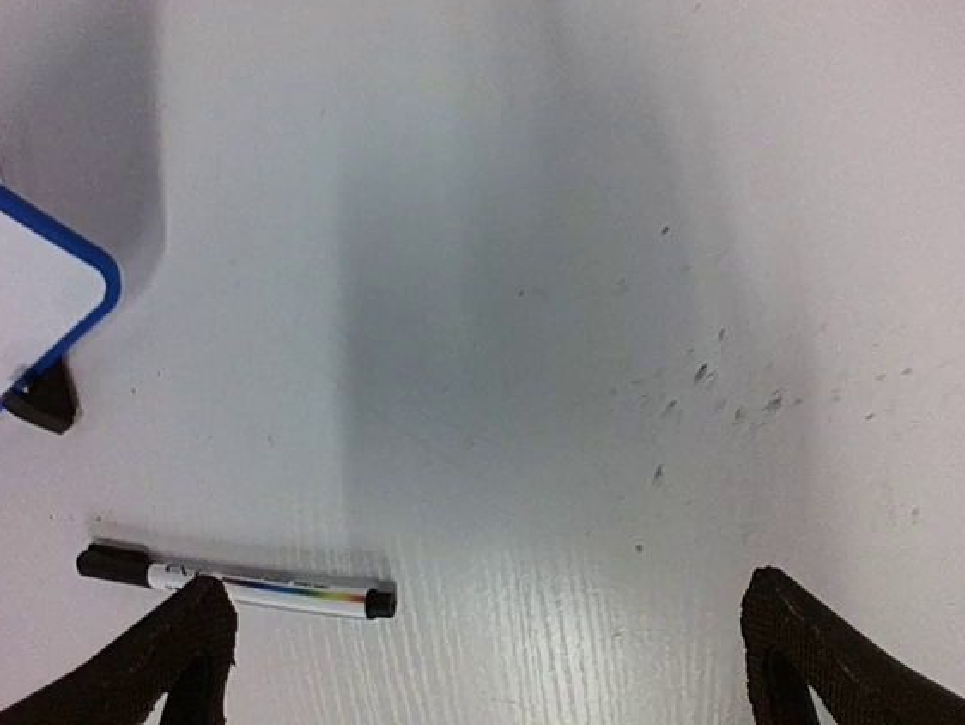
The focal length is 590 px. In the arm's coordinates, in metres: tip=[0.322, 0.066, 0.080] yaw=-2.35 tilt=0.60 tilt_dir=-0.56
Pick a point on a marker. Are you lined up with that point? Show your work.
Marker: at (121, 566)
Going straight down, the gripper lands at: (536, 513)
Offset right in the picture ≈ -0.169 m
Offset up in the picture ≈ -0.037 m
Picture right, in the arm's axes = (cos(yaw), sin(yaw)) = (cos(-2.35), sin(-2.35)) = (-0.703, -0.711)
Picture up, in the arm's axes = (-sin(yaw), cos(yaw)) = (0.711, -0.703)
Move = offset right * picture right + offset up * picture up = -0.169 * (-0.703, -0.711) + (-0.037) * (0.711, -0.703) = (0.092, 0.146) m
New position = tip + move = (0.322, 0.066) + (0.092, 0.146) = (0.414, 0.212) m
Length of the move = sqrt(0.092^2 + 0.146^2) = 0.173 m
Lined up (within 0.02 m)? 0.173 >= 0.02, so no
